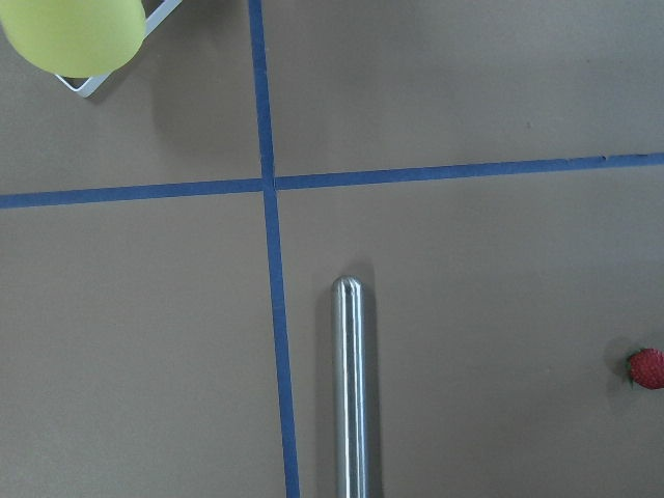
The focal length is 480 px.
- What's the distance from my viewpoint to the surface at (639, 256), in cm? Reply in plain English.
- From where the picture was taken, the surface at (639, 256) is about 38.3 centimetres away.
- What distance is there between the surface at (645, 358) and the surface at (653, 384), in cm? Reply in plain English.
- The surface at (645, 358) and the surface at (653, 384) are 1.9 centimetres apart.
- How far back from the lens is the surface at (548, 326), in cm? Reply in plain English.
- In this image, the depth of the surface at (548, 326) is roughly 37.7 centimetres.
- The surface at (577, 462) — depth, in cm? Reply in plain English.
- From the lens, the surface at (577, 462) is about 37.8 centimetres away.
- What's the depth to the surface at (645, 358), in cm? Reply in plain English.
- The z-distance from the camera to the surface at (645, 358) is 36.3 centimetres.
- In this picture, how far from the camera is the surface at (347, 72), in cm? Reply in plain English.
- Along the camera's viewing axis, the surface at (347, 72) is 36.6 centimetres out.
- I need the actual distance from the surface at (577, 462) to the surface at (347, 72), not the on-screen one. I need it in cm. Reply in plain English.
- The segment joining the surface at (577, 462) and the surface at (347, 72) has a length of 35.2 centimetres.
- Guess how far the surface at (653, 384) is from the lens. I need it in cm. Reply in plain English.
- From the viewpoint of this photo, the surface at (653, 384) is 35.8 centimetres away.
